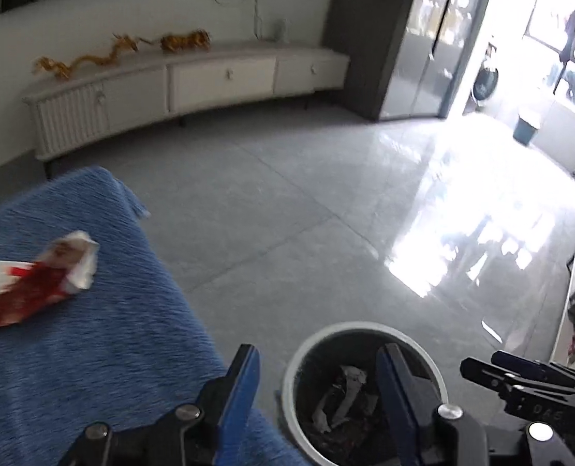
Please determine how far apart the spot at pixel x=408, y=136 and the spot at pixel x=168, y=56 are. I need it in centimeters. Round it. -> 148 centimeters
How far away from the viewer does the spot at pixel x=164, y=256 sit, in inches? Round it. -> 35 inches
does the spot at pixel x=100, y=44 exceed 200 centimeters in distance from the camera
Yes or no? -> No
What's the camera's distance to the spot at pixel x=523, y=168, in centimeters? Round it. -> 203 centimeters
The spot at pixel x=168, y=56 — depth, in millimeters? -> 1191 millimeters
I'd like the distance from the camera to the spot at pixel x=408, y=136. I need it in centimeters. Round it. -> 188 centimeters
